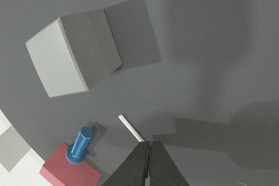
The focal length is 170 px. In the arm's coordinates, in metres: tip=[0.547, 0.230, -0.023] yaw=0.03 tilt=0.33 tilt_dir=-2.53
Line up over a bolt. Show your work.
Bolt: pixel (79, 147)
Going straight down, the gripper lands at: (153, 139)
Error right in the image ≈ -0.068 m
Error up in the image ≈ -0.016 m
Image right, in the arm's axes = (cos(yaw), sin(yaw)) = (cos(0.03), sin(0.03)) = (1.000, 0.030)
Image up, in the arm's axes = (-sin(yaw), cos(yaw)) = (-0.030, 1.000)
Move = error right × image right + error up × image up = -0.068 × (1.000, 0.030) + (-0.016) × (-0.030, 1.000) = (-0.068, -0.018) m
Goal = tip + move = (0.547, 0.230) + (-0.068, -0.018) = (0.479, 0.212) m
Distance to move = √((-0.068)² + (-0.018)²) = 0.070 m
Lined up already (within 0.02 m)? 0.070 ≥ 0.02, so no
